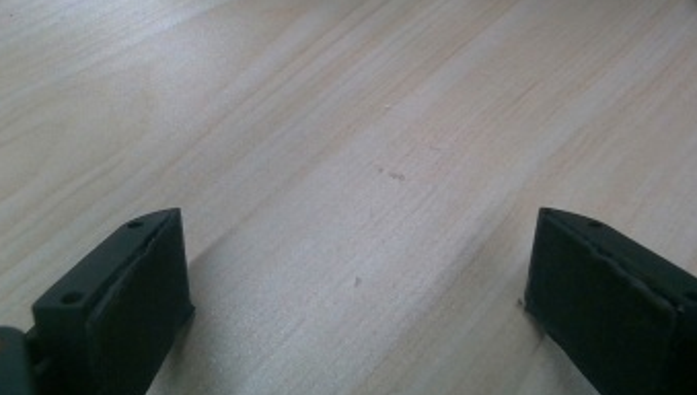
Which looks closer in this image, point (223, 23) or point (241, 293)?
point (241, 293)

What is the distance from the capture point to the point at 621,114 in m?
0.138

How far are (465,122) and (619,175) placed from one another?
1.70 inches

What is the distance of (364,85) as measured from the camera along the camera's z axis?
5.39 inches

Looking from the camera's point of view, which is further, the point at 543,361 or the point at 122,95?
the point at 122,95

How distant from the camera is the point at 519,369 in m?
0.099

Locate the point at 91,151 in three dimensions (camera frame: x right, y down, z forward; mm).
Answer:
(-71, -13, 118)

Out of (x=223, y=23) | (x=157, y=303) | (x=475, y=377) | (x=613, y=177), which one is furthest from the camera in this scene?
(x=223, y=23)

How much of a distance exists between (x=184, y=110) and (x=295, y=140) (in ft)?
0.113

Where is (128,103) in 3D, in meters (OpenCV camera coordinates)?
(-0.065, -0.028, 0.127)

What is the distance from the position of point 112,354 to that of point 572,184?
0.116 m

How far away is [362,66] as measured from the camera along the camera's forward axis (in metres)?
0.141

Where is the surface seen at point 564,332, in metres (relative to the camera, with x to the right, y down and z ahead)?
(0.040, 0.025, 0.085)

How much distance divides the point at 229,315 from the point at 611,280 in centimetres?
7.4

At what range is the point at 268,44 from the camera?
14.3 cm

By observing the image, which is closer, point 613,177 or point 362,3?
point 613,177

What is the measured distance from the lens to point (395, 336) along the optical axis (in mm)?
100

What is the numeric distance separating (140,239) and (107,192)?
0.049 m

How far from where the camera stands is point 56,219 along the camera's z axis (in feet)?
0.352

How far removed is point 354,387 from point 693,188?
0.106 meters

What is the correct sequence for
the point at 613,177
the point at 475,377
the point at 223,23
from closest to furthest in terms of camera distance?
1. the point at 475,377
2. the point at 613,177
3. the point at 223,23

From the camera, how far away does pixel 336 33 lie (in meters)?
0.147

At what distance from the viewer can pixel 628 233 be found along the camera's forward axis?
0.387 feet
